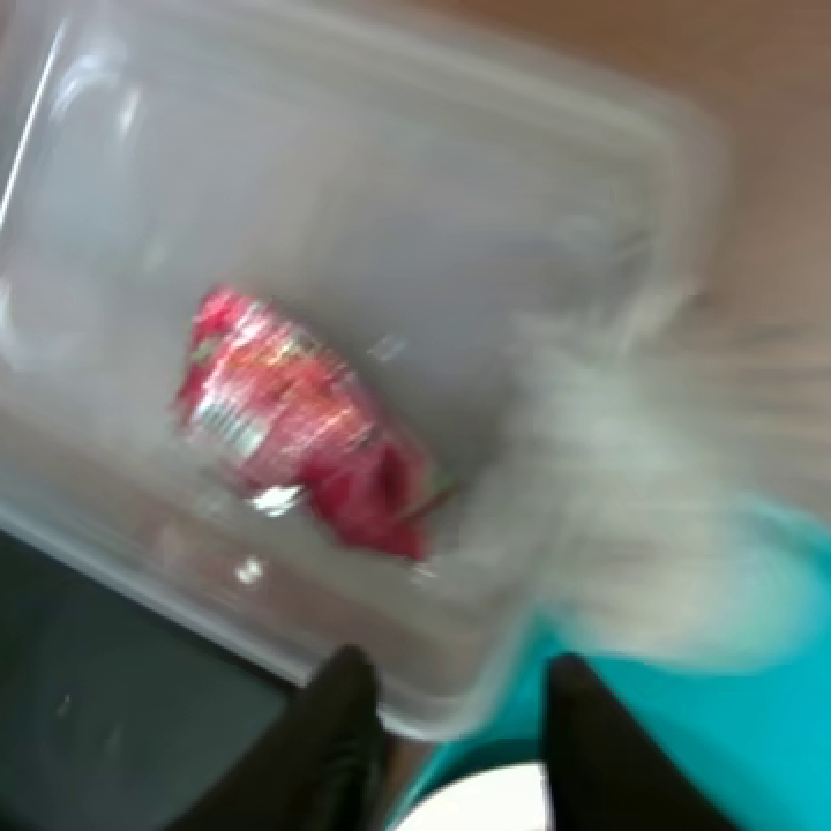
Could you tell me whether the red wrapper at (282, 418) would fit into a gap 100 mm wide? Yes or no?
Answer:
yes
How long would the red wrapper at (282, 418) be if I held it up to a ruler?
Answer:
125 mm
